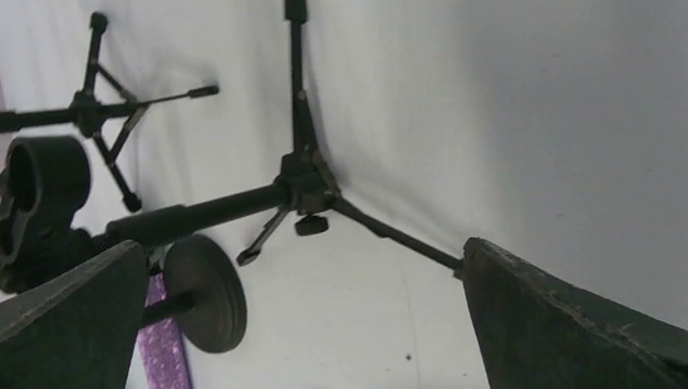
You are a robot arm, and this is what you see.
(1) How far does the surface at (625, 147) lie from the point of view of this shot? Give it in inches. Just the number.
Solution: 9.5
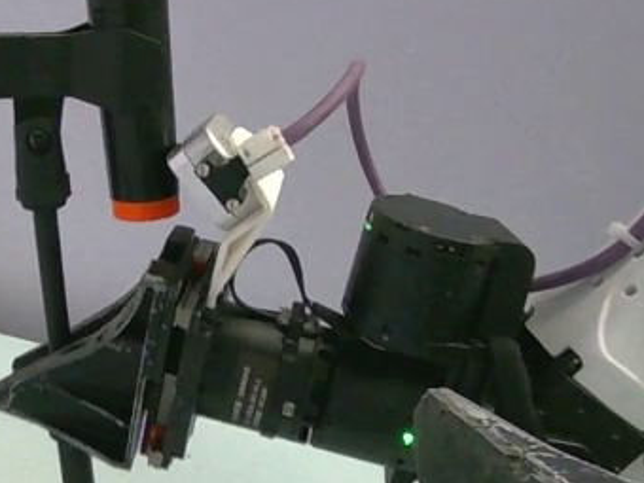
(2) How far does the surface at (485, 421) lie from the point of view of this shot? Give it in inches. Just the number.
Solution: 5.0
